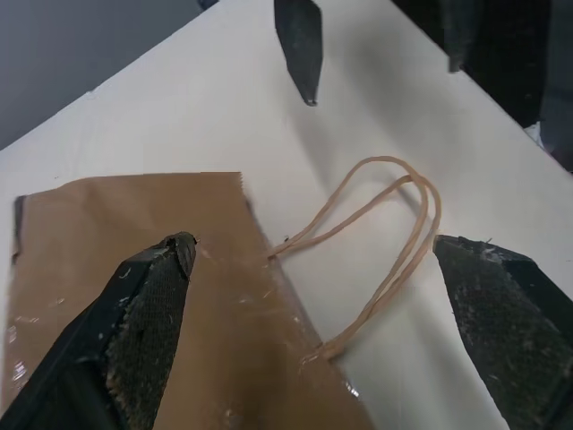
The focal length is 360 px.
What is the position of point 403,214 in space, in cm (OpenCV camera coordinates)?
(6.3, -0.2, 18.8)

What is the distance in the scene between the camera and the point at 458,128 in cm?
20.1

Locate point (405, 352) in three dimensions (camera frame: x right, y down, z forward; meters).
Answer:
(0.054, 0.060, 0.157)

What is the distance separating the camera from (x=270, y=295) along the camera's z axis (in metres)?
0.193

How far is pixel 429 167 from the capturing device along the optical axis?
0.196 metres

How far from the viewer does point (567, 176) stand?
0.545ft

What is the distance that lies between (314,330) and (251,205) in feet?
0.328

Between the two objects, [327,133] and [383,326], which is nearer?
[383,326]

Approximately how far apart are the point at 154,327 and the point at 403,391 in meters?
0.122

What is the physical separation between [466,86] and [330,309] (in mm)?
159

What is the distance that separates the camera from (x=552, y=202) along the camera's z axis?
16.3 cm

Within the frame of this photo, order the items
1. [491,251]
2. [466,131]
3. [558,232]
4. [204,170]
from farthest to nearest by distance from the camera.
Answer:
[204,170], [466,131], [558,232], [491,251]

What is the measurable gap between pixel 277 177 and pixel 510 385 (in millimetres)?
193

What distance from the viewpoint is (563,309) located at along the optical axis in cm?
6.2

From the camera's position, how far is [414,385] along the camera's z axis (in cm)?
15.0

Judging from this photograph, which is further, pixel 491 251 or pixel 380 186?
pixel 380 186

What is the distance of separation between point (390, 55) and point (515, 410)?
0.250 metres

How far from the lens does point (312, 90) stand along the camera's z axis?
16.8cm

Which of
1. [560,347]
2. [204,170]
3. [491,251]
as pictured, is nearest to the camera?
[560,347]

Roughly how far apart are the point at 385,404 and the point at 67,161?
0.420m

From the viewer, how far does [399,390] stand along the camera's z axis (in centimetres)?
15.1

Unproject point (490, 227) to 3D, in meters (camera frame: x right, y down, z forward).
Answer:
(0.098, 0.005, 0.167)

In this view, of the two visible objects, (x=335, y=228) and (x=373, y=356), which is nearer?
(x=373, y=356)
